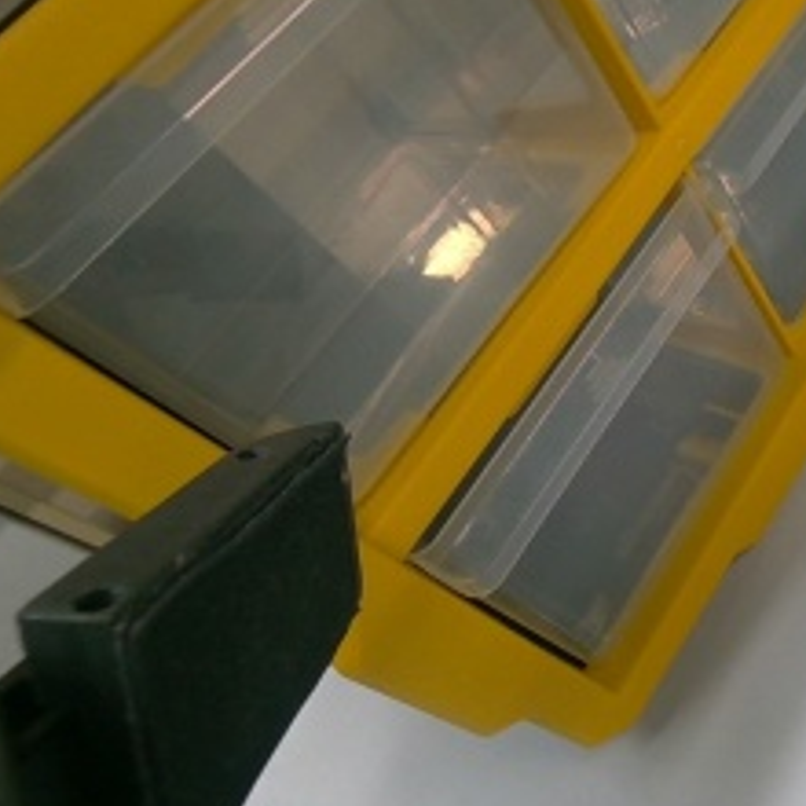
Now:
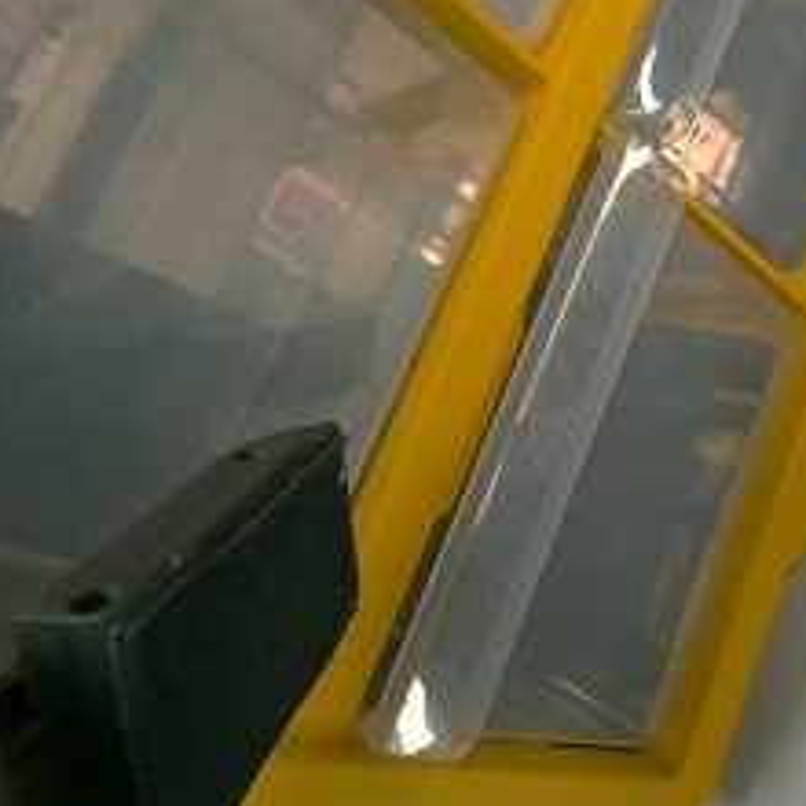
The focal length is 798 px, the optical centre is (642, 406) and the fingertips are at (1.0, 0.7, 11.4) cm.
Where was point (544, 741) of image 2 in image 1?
[526, 631]
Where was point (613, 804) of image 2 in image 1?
[566, 693]
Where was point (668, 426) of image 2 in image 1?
[661, 427]
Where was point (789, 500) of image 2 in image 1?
[746, 501]
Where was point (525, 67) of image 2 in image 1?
[647, 113]
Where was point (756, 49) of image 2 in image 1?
[789, 155]
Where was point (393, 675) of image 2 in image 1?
[451, 521]
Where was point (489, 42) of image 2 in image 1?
[628, 87]
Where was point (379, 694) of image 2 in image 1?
[436, 532]
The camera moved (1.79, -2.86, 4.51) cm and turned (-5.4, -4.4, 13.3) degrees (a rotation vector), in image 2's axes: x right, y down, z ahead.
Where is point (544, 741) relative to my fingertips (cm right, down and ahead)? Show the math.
In image 1: (526, 631)
Lens distortion: small
Without the rotation = (526, 631) rotated by (5.4, 4.4, -13.3) degrees = (634, 564)
Parallax in y = 564 − 741 = -177 px
Pixels from centre = 564 − 406 = 158 px
Depth = (focal length × move down − pixels from centre × move ahead) ÷ parallax = (798 × (-2.86) − 158 × 4.51) ÷ (-177) = (-2282.28 − 712.58) ÷ (-177) = -2994.86 ÷ (-177) = 16.9 cm
Right of the camera = (x − centre x) × depth ÷ focal length = (544 − 642) × 16.9 ÷ 798 = -2.1 cm
Down from the camera = (y − centre y) × depth ÷ focal length = (741 − 406) × 16.9 ÷ 798 = 7.1 cm
From the fingertips = (right, down, depth) − fingertips = (-2.1, 7.1, 16.9) − (1.0, 0.7, 11.4) = (-3.1, 6.4, 5.5) cm
Between the fingers? no
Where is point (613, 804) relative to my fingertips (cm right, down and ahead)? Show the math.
In image 1: (566, 693)
Lens distortion: small
Without the rotation = (566, 693) rotated by (5.4, 4.4, -13.3) degrees = (686, 613)
Parallax in y = 613 − 804 = -191 px
Pixels from centre = 613 − 406 = 207 px
Depth = (focal length × move down − pixels from centre × move ahead) ÷ parallax = (798 × (-2.86) − 207 × 4.51) ÷ (-191) = (-2282.28 − 933.57) ÷ (-191) = -3215.85 ÷ (-191) = 16.8 cm
Right of the camera = (x − centre x) × depth ÷ focal length = (613 − 642) × 16.8 ÷ 798 = -0.6 cm
Down from the camera = (y − centre y) × depth ÷ focal length = (804 − 406) × 16.8 ÷ 798 = 8.4 cm
From the fingertips = (right, down, depth) − fingertips = (-0.6, 8.4, 16.8) − (1.0, 0.7, 11.4) = (-1.6, 7.7, 5.4) cm
Between the fingers? no
